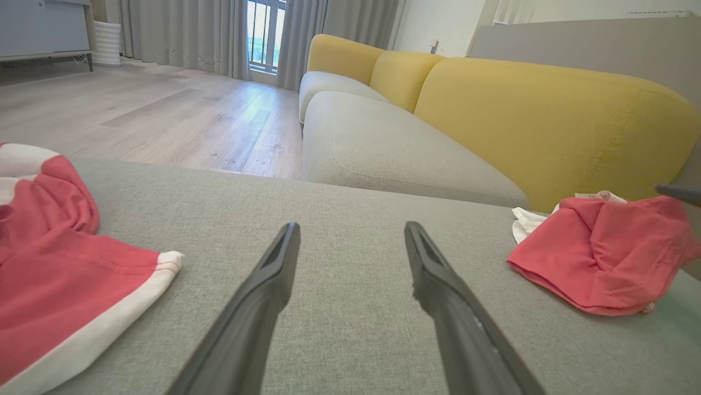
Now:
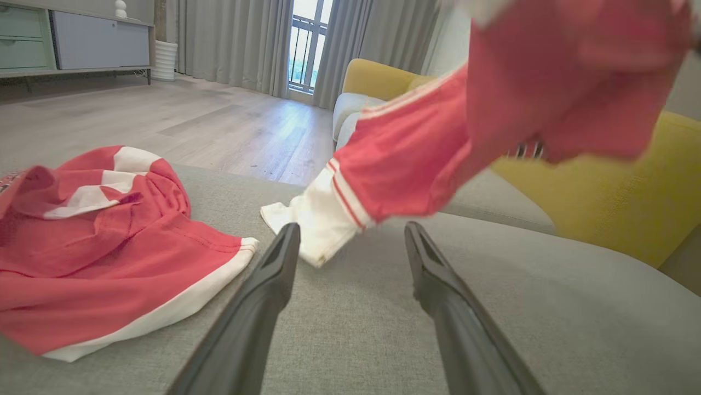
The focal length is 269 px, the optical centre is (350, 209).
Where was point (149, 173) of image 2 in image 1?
[39, 176]
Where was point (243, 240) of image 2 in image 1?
[161, 256]
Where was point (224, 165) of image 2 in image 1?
[180, 156]
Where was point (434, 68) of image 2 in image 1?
[401, 43]
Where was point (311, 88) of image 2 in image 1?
[274, 67]
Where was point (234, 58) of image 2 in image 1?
[187, 38]
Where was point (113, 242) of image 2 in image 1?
out of view
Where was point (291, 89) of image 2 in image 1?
[252, 69]
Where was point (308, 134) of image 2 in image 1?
[273, 117]
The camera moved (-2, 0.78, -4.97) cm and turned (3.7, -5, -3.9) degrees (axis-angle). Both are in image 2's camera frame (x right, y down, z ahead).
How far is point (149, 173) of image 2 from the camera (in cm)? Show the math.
Match in image 1: (39, 176)
Lens distortion: too large to triangulate
Estimated depth ~ 27.1 cm
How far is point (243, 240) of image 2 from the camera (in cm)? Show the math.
Match in image 1: (161, 256)
Lens distortion: small
With the camera's turn undone = (161, 256) rotated by (-3.7, 5, 3.9) degrees = (189, 259)
Parallax in x = 189 - 243 = -54 px
Pixels from centre = 189 - 350 = -161 px
Depth = (focal length * move right - pixels from centre * move ahead) / parallax = (269 * (-2) - (-161) * (-4.97)) / (-54) = (-538 - 800.17) / (-54) = -1338.17 / (-54) = 24.8 cm
